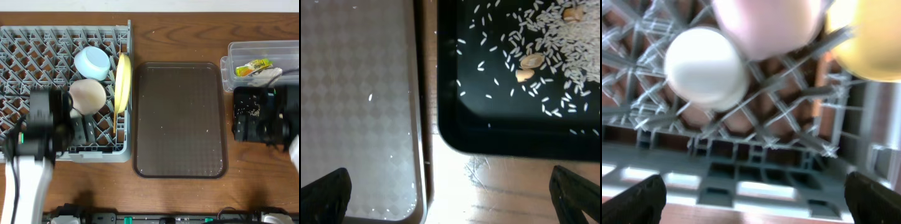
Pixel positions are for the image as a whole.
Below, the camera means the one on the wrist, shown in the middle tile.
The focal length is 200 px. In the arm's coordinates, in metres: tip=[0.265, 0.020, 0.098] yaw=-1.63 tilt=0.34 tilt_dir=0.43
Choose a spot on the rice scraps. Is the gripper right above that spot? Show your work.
Rice scraps: at (597, 43)
Where the gripper would land: (463, 135)
Gap right in the image ≈ 0.107 m
Gap up in the image ≈ 0.080 m
Image right, in the arm's axes = (cos(yaw), sin(yaw)) = (cos(-1.63), sin(-1.63)) = (-0.059, -0.998)
Image up, in the arm's axes = (-sin(yaw), cos(yaw)) = (0.998, -0.059)
Move = gap right × image right + gap up × image up = 0.107 × (-0.059, -0.998) + 0.080 × (0.998, -0.059) = (0.074, -0.112) m
Goal = tip + move = (0.265, 0.020) + (0.074, -0.112) = (0.339, -0.092) m
Distance to move = √(0.074² + (-0.112)²) = 0.134 m
Lined up (within 0.02 m)? 0.134 ≥ 0.02, so no
